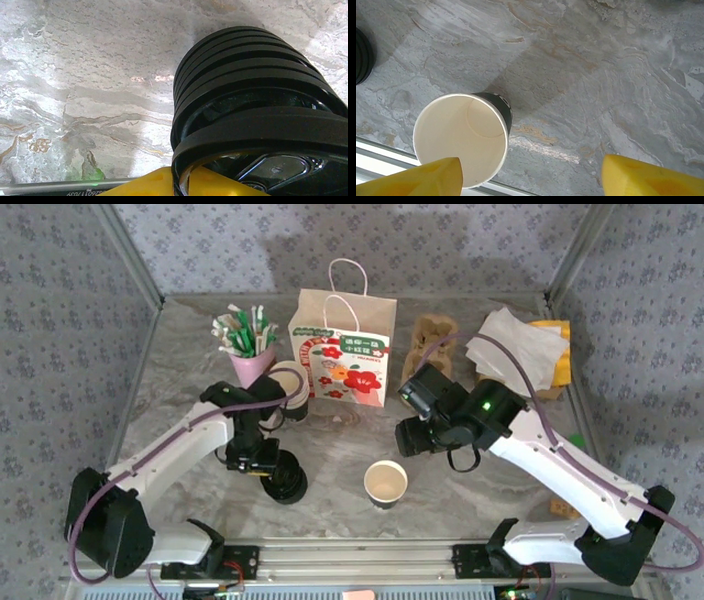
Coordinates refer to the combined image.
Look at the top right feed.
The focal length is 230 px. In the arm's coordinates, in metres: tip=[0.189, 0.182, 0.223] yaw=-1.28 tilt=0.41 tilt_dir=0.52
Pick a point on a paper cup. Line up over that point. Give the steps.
Paper cup: pixel (460, 136)
Where the gripper would land: (547, 102)
Gap right in the image: about -0.104 m
Gap up in the image: about -0.036 m
Image right, in the arm's axes = (cos(yaw), sin(yaw)) = (cos(-1.28), sin(-1.28)) = (0.287, -0.958)
Image up, in the arm's axes = (-sin(yaw), cos(yaw)) = (0.958, 0.287)
Move = gap right * image right + gap up * image up = -0.104 * (0.287, -0.958) + (-0.036) * (0.958, 0.287) = (-0.064, 0.089) m
Target = tip + move = (0.189, 0.182) + (-0.064, 0.089) = (0.125, 0.271) m
Length of the move = sqrt((-0.064)^2 + 0.089^2) = 0.110 m
Lined up already (within 0.02 m)? 0.110 >= 0.02, so no
